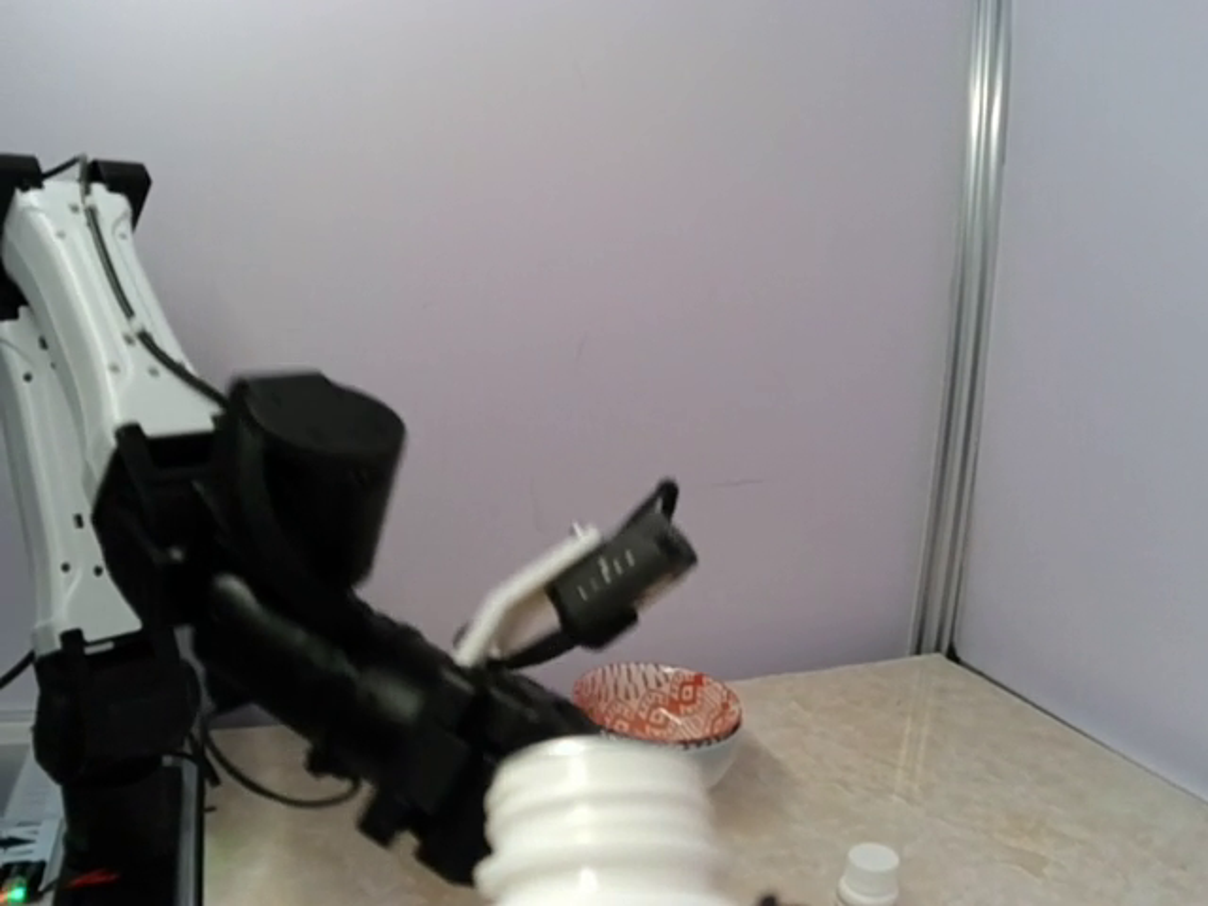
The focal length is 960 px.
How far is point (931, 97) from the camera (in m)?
0.89
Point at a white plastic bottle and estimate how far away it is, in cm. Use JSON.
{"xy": [597, 822], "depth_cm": 8.3}
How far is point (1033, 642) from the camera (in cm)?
88.0
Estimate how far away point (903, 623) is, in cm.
101.1
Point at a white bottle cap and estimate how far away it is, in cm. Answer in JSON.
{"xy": [871, 876], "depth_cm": 48.1}
